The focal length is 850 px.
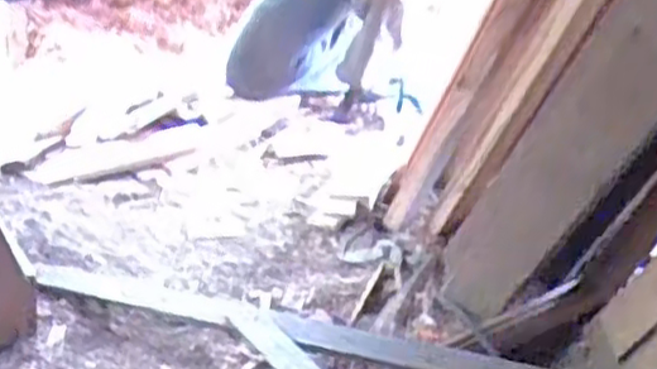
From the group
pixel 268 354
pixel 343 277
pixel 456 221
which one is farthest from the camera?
pixel 456 221

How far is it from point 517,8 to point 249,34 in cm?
81.8

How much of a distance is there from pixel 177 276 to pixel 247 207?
10.81 inches

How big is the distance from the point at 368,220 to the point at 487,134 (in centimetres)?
24.4

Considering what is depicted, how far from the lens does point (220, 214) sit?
1457 mm

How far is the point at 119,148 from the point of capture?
167.3 centimetres

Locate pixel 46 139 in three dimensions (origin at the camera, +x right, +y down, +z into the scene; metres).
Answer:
(-0.581, -0.093, 1.718)

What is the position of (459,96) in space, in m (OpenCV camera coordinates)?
(0.187, -0.126, 1.233)

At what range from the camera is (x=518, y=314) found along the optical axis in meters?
1.063

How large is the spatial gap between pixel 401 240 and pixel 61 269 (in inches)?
20.59

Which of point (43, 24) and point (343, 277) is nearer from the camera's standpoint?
point (343, 277)

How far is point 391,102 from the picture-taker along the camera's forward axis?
203.2cm

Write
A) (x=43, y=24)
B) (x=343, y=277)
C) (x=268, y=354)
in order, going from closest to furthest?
(x=268, y=354) → (x=343, y=277) → (x=43, y=24)

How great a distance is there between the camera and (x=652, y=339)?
0.903m

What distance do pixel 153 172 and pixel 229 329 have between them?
2.025 ft

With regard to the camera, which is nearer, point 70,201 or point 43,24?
point 70,201

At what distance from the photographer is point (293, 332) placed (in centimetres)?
101.5

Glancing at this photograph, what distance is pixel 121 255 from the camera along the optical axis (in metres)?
1.307

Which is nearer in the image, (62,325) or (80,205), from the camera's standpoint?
(62,325)

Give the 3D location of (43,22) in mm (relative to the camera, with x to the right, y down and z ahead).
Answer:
(-774, -442, 2270)

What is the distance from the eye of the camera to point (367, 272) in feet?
4.192

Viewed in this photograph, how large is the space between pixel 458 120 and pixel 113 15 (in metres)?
1.286

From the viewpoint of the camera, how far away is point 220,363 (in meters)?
1.080
